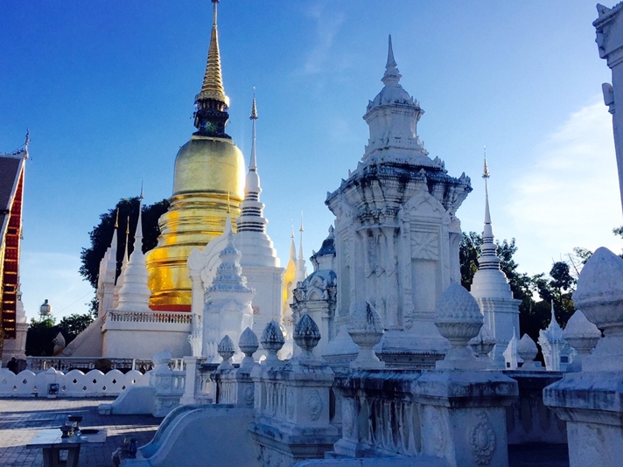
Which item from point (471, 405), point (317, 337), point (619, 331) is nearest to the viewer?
point (619, 331)

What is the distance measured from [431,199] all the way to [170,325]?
1914cm

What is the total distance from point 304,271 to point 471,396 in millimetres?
34502

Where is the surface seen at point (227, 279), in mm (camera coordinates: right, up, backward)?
(-2849, -1560, -22886)

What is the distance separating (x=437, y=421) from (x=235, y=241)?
27.2 metres

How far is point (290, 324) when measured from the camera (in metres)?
30.7

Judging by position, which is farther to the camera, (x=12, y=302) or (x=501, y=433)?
(x=12, y=302)

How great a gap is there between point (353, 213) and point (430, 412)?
9.19 metres

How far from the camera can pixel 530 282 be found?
46364 millimetres

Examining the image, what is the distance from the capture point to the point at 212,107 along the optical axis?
43378 mm

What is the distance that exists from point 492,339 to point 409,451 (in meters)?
6.01

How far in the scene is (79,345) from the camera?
34.2m

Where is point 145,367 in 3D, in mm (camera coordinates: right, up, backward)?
(-7106, -5747, -28790)

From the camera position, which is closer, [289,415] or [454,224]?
[289,415]

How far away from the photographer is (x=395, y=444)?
18.6ft

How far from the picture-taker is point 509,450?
6.82 meters

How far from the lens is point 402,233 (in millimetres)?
13615

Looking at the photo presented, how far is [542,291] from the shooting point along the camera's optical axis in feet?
149

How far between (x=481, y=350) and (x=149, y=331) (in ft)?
71.3

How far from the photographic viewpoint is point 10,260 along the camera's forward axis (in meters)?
39.5

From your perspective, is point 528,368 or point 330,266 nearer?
point 528,368

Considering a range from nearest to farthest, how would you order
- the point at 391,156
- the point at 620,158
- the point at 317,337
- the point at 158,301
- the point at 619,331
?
the point at 619,331 < the point at 620,158 < the point at 317,337 < the point at 391,156 < the point at 158,301

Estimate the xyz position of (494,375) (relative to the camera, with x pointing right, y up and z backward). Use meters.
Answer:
(1.34, -1.04, -5.02)
